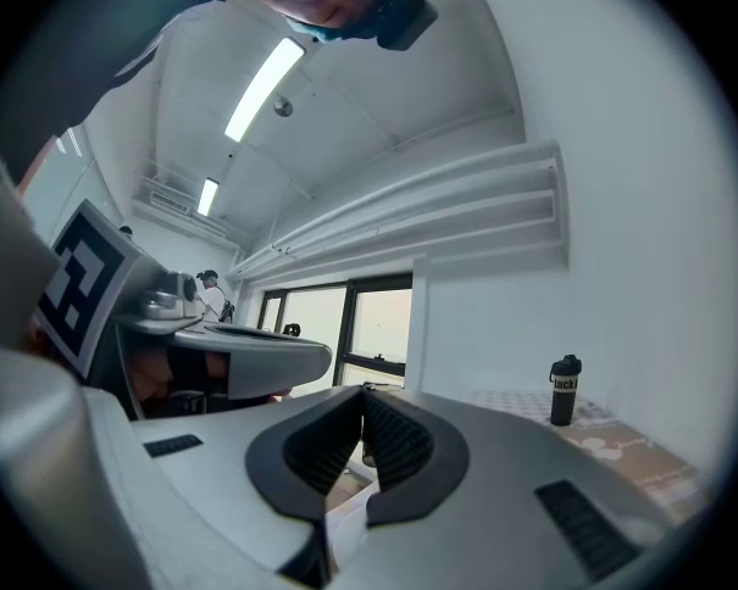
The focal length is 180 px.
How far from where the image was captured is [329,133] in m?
1.73

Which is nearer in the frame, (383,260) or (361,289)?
(383,260)

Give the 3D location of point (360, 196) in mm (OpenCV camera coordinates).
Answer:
(-90, -1088, 1895)

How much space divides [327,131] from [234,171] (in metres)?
1.73

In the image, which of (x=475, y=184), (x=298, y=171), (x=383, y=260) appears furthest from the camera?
(x=298, y=171)

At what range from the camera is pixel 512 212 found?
3.339 ft

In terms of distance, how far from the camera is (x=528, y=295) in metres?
0.91

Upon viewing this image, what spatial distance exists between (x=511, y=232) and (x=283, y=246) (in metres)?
2.20

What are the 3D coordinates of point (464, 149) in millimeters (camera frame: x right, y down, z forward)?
(829, -1245, 1240)

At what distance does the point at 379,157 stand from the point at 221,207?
342.3cm

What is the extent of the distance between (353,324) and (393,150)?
6.708 feet

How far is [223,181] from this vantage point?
2.35 m

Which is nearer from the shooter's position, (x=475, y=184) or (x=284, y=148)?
(x=475, y=184)

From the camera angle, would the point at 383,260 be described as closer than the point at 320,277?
Yes

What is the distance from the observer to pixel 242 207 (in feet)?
9.98

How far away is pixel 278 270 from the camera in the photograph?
2980mm

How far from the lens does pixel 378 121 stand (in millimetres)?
1544

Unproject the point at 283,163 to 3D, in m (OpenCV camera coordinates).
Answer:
(-1.206, -1.870, 2.143)

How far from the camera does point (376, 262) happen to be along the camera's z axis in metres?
1.70

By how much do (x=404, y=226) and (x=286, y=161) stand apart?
207.9cm

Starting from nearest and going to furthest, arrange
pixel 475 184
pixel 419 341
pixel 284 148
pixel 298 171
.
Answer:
pixel 475 184 < pixel 419 341 < pixel 284 148 < pixel 298 171

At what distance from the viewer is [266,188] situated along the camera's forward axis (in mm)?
2585

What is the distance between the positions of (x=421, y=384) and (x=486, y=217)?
126.2cm
